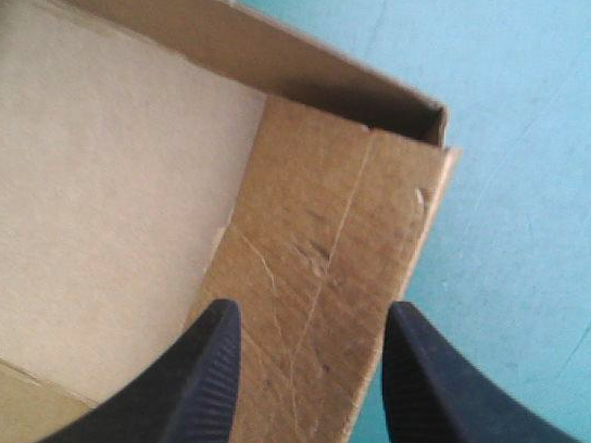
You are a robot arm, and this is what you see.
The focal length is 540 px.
Q1. Compared with the point at x=26, y=257, is the point at x=449, y=409 closer to the camera?
(1) No (2) Yes
A1. 2

Q2. What's the length of the vector from the point at x=26, y=257 to the point at x=126, y=269?
(1) 80 millimeters (2) 31 millimeters (3) 50 millimeters
A2. 3

Q3. What distance is the point at x=334, y=20 from the camera at?
(1) 116 millimeters (2) 252 millimeters
A3. 2

Q4. How far is the point at x=149, y=144 from me, looking through this camera?
(1) 80 millimeters (2) 465 millimeters (3) 258 millimeters (4) 144 millimeters
A4. 3

